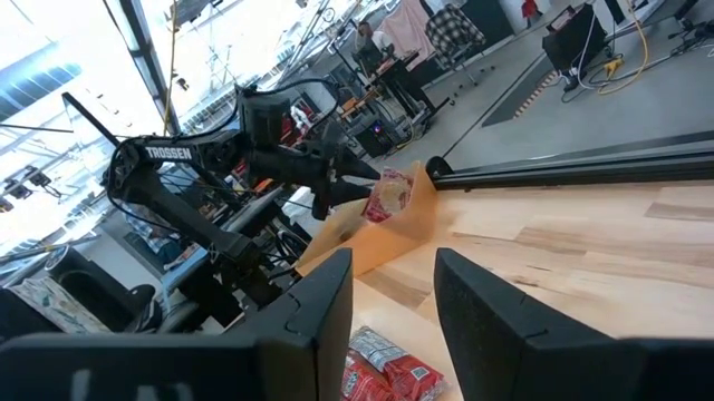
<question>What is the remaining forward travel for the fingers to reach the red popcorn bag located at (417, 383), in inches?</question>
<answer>5.6 inches</answer>
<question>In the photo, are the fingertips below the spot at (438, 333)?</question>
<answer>no</answer>
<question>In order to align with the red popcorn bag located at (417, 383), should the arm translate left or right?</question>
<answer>right</answer>
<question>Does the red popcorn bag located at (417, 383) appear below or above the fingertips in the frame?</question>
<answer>below</answer>
